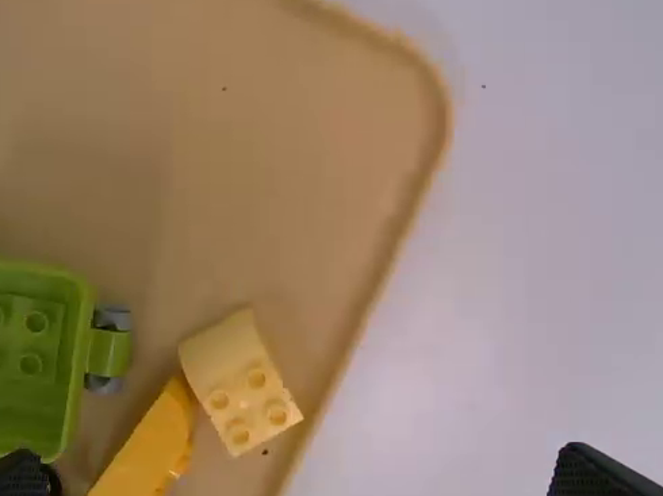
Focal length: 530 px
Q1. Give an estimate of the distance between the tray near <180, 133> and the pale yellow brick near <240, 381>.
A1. ~0.102 meters

